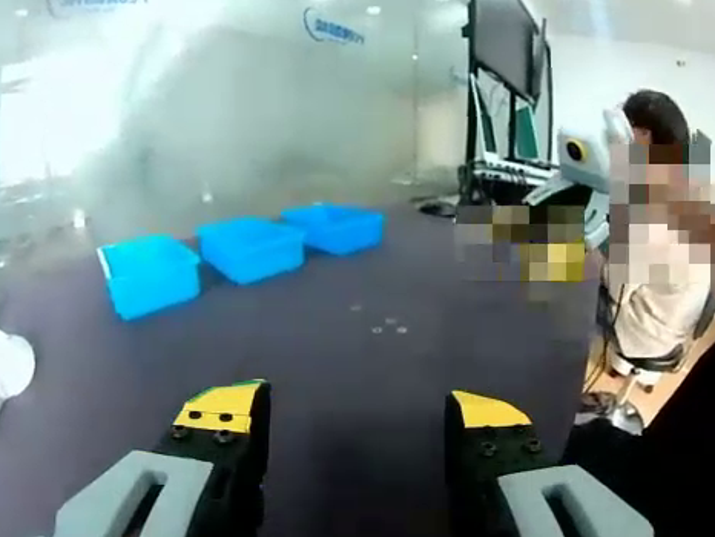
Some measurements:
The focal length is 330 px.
How far away does point column 520, row 129 sit from the point where this was shot, in inches? Tell me briefly.
Close to 48.1 inches.

So how far away from us is point column 200, row 95 in this picture, in inches? Tell me briefly.
Close to 21.8 inches.

From where this photo was taken, how far away is point column 565, row 413, in inches? Tell me briefly.
7.8 inches, roughly.

What's nearer the camera in this picture, point column 444, row 63 or point column 514, row 379? Tell me briefly.
Point column 514, row 379 is closer.

Estimate the true distance between point column 514, row 379 and point column 200, row 95. I need it in inches. Tell me briefly.
I get 28.4 inches.

